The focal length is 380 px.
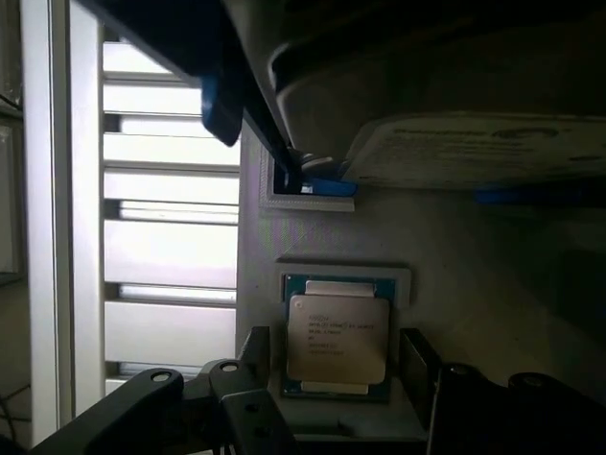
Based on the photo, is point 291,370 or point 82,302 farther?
point 82,302

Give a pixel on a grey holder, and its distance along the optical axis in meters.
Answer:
(403, 285), 0.159 meters

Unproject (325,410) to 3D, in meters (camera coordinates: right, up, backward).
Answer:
(0.010, -0.084, -0.173)

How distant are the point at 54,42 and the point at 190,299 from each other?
134 millimetres

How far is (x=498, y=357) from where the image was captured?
169 mm

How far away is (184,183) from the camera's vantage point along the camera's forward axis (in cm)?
17.6

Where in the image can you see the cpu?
(338, 336)

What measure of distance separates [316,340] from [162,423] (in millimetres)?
77

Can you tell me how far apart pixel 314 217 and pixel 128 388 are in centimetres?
9.9

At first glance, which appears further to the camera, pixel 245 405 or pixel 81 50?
pixel 81 50

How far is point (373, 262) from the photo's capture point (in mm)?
167

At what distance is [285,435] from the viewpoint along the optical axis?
7.3 centimetres

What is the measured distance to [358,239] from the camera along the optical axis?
167mm

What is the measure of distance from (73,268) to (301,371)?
12.0 cm

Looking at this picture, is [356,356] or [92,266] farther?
[92,266]

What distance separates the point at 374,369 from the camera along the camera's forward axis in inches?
6.20

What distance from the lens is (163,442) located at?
3.67 inches

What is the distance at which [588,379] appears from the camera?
0.167m

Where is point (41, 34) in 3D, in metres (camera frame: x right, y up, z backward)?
(-0.118, 0.087, -0.170)
